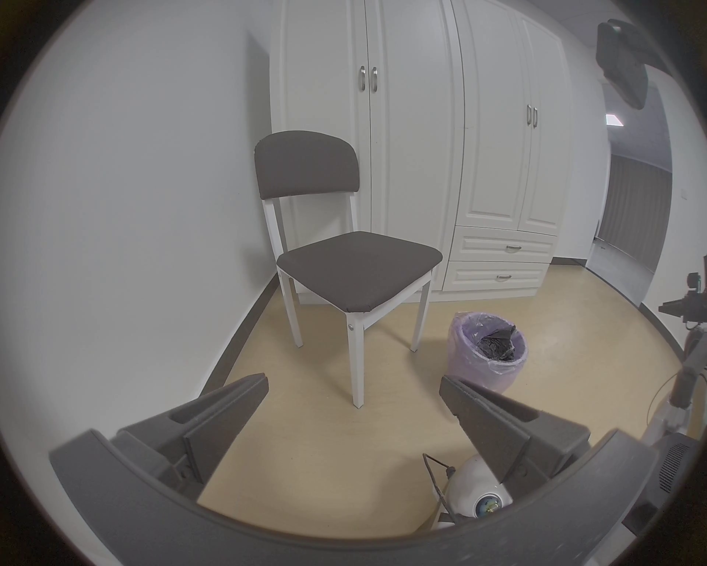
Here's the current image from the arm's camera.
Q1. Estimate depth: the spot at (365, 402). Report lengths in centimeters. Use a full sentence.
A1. The spot at (365, 402) appears at a camera distance of 57.6 centimeters.

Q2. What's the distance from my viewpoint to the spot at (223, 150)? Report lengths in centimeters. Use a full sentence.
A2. In this image, the depth of the spot at (223, 150) is roughly 60.3 centimeters.

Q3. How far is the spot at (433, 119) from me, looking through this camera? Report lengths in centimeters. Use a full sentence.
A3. In camera coordinates, the spot at (433, 119) has a depth of 58.3 centimeters.

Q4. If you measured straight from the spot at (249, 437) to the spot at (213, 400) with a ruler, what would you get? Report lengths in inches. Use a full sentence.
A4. The vector from the spot at (249, 437) to the spot at (213, 400) has a length of 25.6 inches.

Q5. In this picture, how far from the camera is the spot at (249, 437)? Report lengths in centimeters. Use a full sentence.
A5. The distance from the camera to the spot at (249, 437) is 45.4 centimeters.

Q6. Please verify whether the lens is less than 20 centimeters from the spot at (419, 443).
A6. nope

